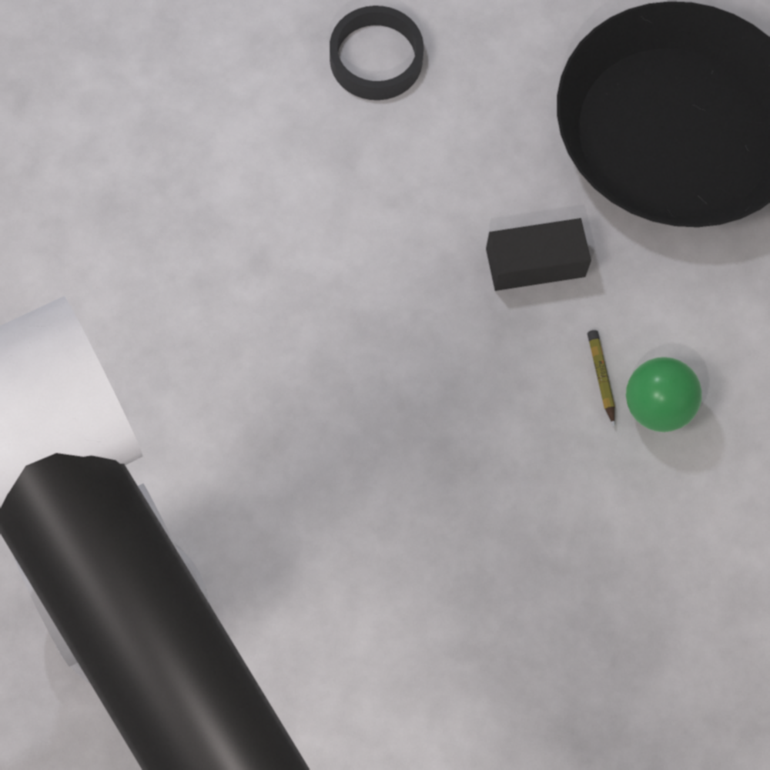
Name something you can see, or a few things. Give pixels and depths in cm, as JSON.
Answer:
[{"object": "pan", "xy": [671, 113], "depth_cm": 156.8}, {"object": "ball", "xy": [664, 394], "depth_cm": 140.6}]

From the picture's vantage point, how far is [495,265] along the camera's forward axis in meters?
1.476

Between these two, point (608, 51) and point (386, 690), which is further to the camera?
point (608, 51)

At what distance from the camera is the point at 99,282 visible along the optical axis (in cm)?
149.8

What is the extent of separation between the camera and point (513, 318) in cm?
149.6

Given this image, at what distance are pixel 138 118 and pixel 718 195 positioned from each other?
0.557m

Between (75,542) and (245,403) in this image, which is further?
(245,403)

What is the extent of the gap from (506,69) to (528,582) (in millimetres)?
509

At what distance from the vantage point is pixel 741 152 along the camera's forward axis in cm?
155.5

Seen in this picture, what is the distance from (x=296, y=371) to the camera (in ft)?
4.834

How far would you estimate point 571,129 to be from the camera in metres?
1.539

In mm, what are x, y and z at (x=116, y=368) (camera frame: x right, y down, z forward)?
(-243, -15, 1470)

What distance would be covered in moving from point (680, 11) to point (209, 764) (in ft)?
3.203

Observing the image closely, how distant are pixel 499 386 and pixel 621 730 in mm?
322

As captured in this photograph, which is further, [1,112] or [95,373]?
[1,112]

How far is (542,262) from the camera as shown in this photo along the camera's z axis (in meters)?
1.473

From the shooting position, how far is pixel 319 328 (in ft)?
4.882

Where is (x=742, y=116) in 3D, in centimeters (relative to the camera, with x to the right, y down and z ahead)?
(34.6, -25.9, 156.8)
